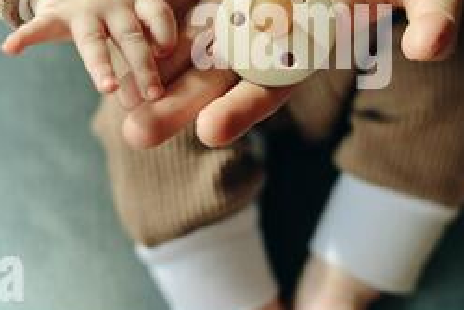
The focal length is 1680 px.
1. How far into the scene is the white ribbed cuff located at 379,234, counting from the camera (centimeters)?
approximately 70.1 centimeters
2. Depth estimate for the blue denim jeans located at 65,184, please. Answer in centimeters.
approximately 72.2 centimeters
3. From where the camera stands, is point 268,101 or point 65,208 closer?
point 268,101
4. what depth is point 386,64 at
Answer in centimeters.
approximately 66.3 centimeters
5. Guess how far point 333,101 is from the lens. Answer in centimeters.
approximately 69.4 centimeters
